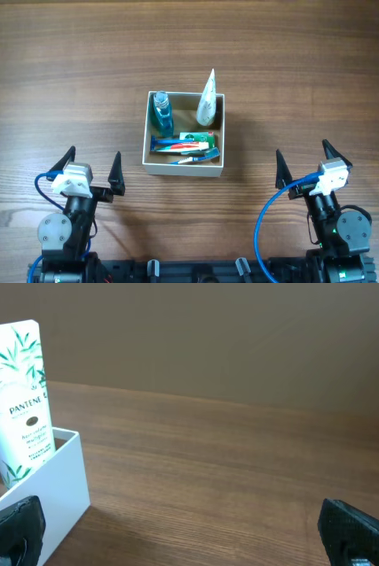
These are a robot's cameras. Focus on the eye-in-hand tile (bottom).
gripper lateral delta to the tube at (9, 399): left 15 cm
forward distance from the gripper tips along the tool axis to the tube at (9, 399): 15 cm
